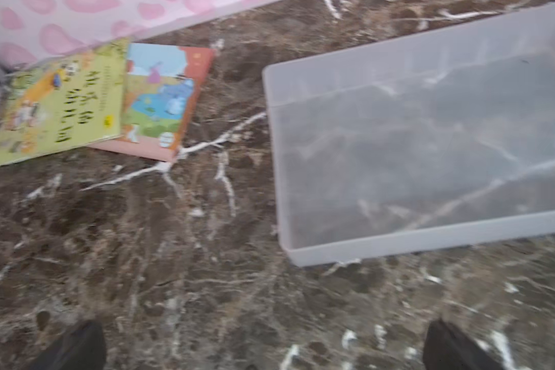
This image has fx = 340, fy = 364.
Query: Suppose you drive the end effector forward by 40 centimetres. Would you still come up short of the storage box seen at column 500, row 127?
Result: No.
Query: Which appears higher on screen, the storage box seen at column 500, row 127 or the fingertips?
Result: The storage box seen at column 500, row 127.
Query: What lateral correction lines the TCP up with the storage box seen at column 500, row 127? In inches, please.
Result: right 9
